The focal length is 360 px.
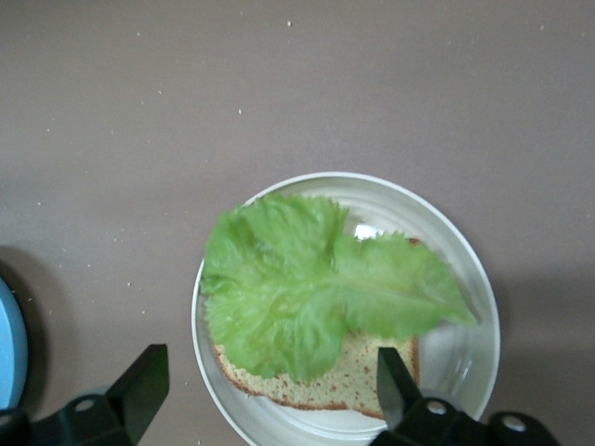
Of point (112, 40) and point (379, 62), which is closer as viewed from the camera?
point (379, 62)

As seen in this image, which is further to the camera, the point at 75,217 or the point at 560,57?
the point at 75,217

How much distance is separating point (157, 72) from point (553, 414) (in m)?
0.39

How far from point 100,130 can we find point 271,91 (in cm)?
16.9

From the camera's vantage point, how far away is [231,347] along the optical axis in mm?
243

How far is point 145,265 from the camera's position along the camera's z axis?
0.31 metres

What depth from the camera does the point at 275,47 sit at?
0.28m

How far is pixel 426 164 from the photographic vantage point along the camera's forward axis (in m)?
0.24

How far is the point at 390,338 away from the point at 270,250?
0.09 metres

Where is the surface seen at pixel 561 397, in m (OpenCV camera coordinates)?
(0.159, 0.105, 0.217)

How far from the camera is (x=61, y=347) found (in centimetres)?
33.7

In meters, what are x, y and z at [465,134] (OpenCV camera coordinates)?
(0.110, -0.060, 0.237)

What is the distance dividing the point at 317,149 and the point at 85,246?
0.767 ft

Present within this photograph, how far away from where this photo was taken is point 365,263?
222mm

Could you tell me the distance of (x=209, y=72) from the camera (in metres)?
0.30

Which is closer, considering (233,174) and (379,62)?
(379,62)

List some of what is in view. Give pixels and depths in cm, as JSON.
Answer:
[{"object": "plate", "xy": [465, 345], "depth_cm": 21.8}, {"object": "lettuce", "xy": [316, 289], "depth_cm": 22.4}]

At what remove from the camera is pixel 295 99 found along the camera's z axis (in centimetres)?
27.4
